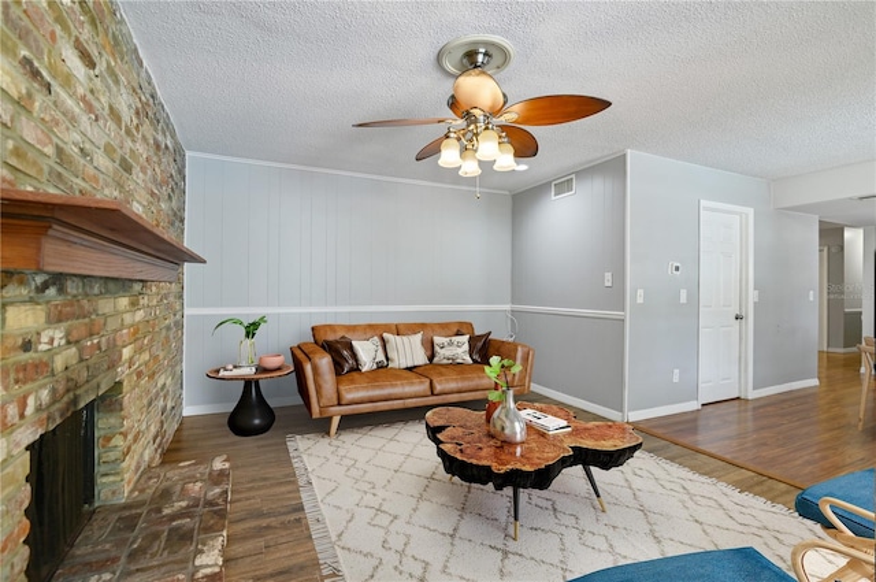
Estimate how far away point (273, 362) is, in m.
3.461
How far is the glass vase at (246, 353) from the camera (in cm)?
395.3
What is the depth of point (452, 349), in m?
4.094
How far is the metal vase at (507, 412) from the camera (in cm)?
210.2
